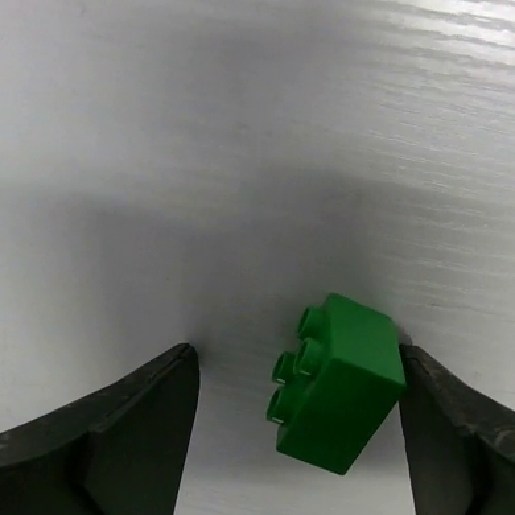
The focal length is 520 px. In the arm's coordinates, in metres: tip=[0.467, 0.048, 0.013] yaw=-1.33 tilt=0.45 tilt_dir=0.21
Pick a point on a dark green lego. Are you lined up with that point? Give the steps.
Dark green lego: at (343, 382)
Going straight down, the gripper lands at: (296, 356)
Offset right in the image ≈ 0.012 m
Offset up in the image ≈ 0.011 m (as if seen from straight overhead; perspective puts the point's pixel below the landing spot)
Image right, in the arm's axes = (cos(yaw), sin(yaw)) = (cos(-1.33), sin(-1.33)) = (0.238, -0.971)
Image up, in the arm's axes = (-sin(yaw), cos(yaw)) = (0.971, 0.238)
Move = offset right * image right + offset up * image up = 0.012 * (0.238, -0.971) + 0.011 * (0.971, 0.238) = (0.014, -0.009) m
New position = tip + move = (0.467, 0.048) + (0.014, -0.009) = (0.481, 0.039) m
Length of the move = sqrt(0.014^2 + (-0.009)^2) = 0.017 m
Lined up (within 0.02 m)? 0.017 < 0.02, so yes
